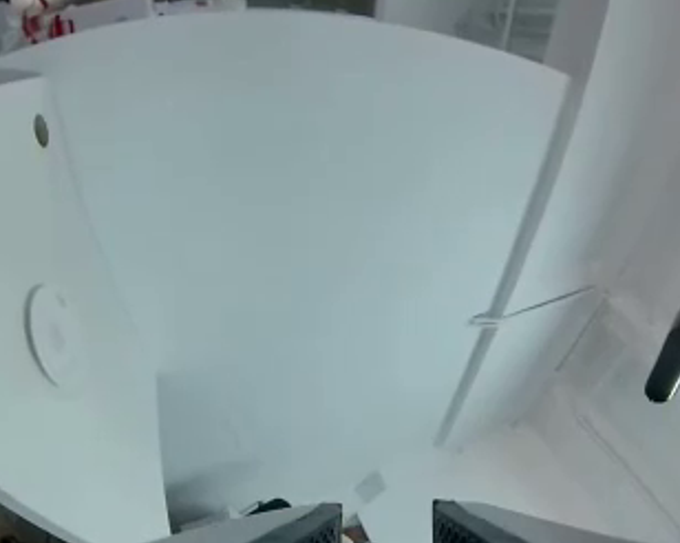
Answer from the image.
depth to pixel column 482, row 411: 6.3 feet
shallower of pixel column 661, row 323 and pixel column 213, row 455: pixel column 213, row 455
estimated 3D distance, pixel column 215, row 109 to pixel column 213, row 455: 4.1 feet
